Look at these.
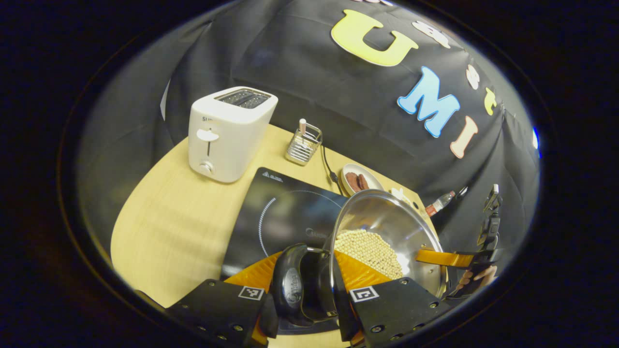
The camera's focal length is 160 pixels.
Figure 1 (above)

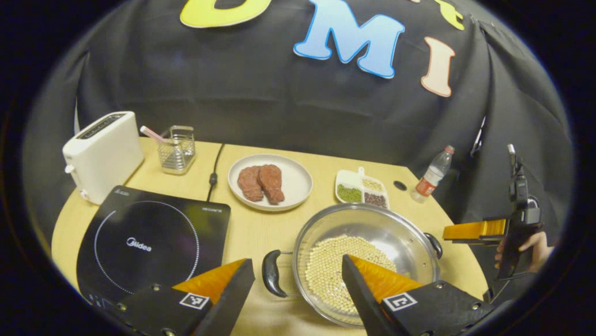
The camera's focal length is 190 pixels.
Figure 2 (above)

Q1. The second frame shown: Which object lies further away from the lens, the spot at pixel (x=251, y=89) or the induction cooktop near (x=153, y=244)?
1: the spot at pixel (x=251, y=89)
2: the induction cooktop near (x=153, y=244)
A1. 1

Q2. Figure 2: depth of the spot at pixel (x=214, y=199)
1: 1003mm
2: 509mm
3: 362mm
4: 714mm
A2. 3

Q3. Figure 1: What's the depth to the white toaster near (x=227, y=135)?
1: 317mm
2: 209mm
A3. 2

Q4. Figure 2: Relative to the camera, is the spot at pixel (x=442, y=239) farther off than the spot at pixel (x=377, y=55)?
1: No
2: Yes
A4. 1

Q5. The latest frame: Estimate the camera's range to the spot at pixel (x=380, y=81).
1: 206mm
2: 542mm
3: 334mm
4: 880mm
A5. 2

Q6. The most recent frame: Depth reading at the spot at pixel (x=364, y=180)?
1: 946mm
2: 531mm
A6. 2

